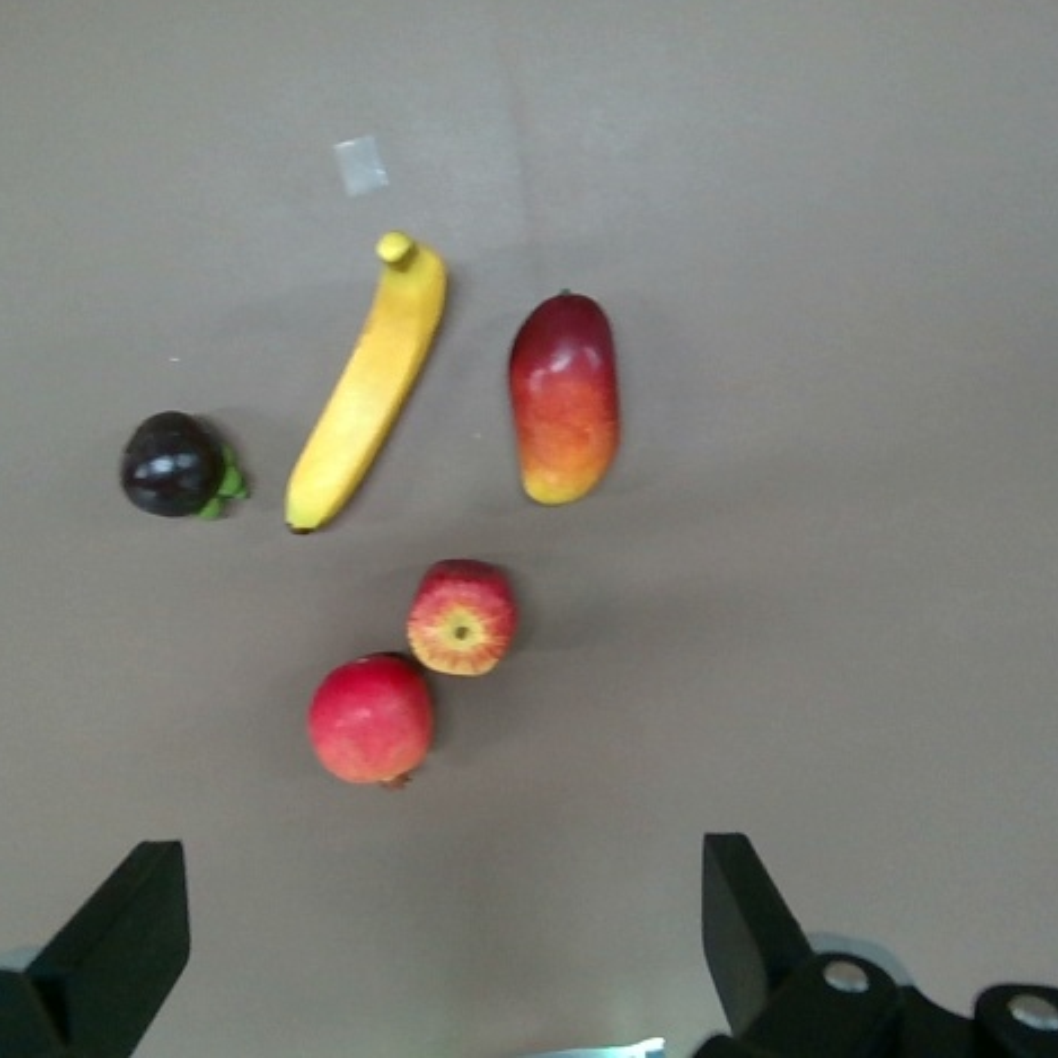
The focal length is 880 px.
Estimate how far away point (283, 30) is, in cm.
49.6
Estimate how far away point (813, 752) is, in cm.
59.8
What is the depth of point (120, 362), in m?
0.541
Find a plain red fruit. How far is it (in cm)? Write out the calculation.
Pixel: (371, 713)
Edges: (369, 657), (369, 783)
Apparent span = 783 − 657 = 126 px
True span ≈ 7.7 cm
Depth = focal length × true span ÷ apparent span = 880 × 7.7 ÷ 126 = 53.8 cm
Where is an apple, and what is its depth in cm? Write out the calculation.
Pixel: (465, 612)
Edges: (461, 560), (461, 673)
Apparent span = 673 − 560 = 113 px
True span ≈ 6.8 cm
Depth = focal length × true span ÷ apparent span = 880 × 6.8 ÷ 113 = 53.0 cm
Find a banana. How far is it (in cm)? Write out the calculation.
Pixel: (404, 312)
Edges: (315, 529), (423, 244)
Apparent span = √((423 − 315)² + (529 − 244)²) = 305 px
True span ≈ 17.8 cm
Depth = focal length × true span ÷ apparent span = 880 × 17.8 ÷ 305 = 51.4 cm
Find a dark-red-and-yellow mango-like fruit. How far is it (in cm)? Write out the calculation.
Pixel: (560, 359)
Edges: (558, 294), (570, 499)
Apparent span = √((570 − 558)² + (499 − 294)²) = 205 px
True span ≈ 11.7 cm
Depth = focal length × true span ÷ apparent span = 880 × 11.7 ÷ 205 = 50.2 cm
